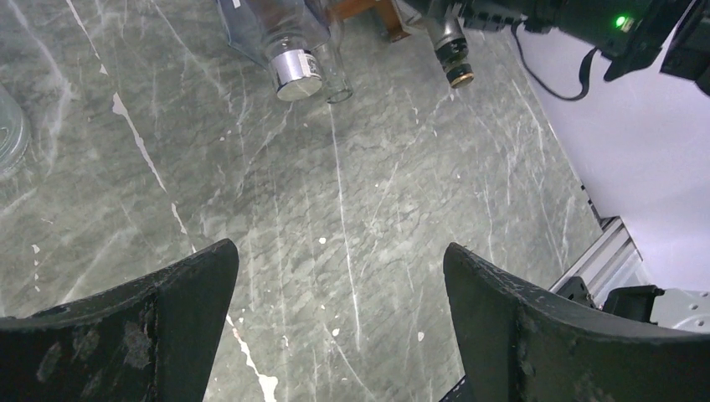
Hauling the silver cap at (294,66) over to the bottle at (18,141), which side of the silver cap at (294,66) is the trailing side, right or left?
right
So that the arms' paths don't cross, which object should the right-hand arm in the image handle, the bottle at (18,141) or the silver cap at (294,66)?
the silver cap
